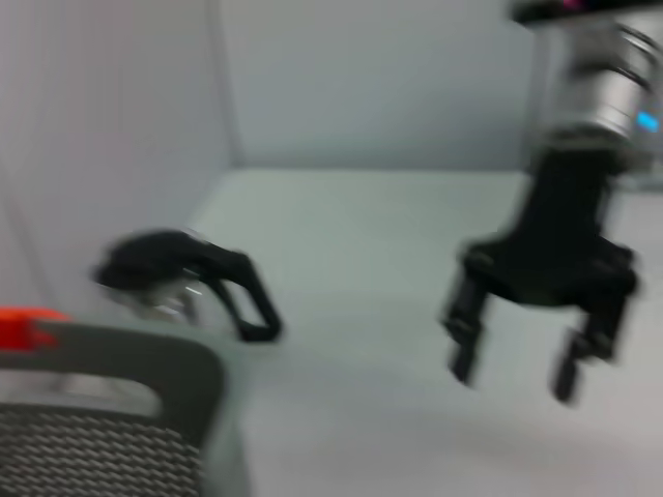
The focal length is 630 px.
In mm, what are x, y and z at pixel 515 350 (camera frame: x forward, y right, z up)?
(543, 164, -84)

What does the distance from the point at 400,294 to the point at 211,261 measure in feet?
0.72

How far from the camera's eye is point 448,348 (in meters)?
0.55

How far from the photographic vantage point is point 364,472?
0.46 metres

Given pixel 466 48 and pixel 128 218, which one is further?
pixel 466 48

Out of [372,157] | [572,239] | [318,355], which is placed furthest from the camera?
[372,157]

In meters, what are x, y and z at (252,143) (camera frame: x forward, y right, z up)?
(0.866, -0.099, 0.150)

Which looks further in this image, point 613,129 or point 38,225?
point 38,225

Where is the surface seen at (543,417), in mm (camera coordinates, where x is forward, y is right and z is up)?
(482, 166, -125)

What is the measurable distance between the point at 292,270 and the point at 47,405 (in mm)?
336

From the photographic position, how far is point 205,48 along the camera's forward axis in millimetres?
743

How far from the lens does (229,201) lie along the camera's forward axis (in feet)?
2.66

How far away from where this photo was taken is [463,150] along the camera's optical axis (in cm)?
82.5

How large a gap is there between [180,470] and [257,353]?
203 mm

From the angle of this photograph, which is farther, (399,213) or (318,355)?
(399,213)

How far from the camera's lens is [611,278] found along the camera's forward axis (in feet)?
1.11

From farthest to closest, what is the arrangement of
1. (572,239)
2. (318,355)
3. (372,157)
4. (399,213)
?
(372,157), (399,213), (318,355), (572,239)

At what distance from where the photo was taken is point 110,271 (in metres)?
0.45

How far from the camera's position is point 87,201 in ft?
1.84

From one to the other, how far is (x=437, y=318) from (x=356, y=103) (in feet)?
1.13

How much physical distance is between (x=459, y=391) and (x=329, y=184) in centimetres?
38.4

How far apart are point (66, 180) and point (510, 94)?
20.48 inches

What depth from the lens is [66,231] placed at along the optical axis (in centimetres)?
53.7
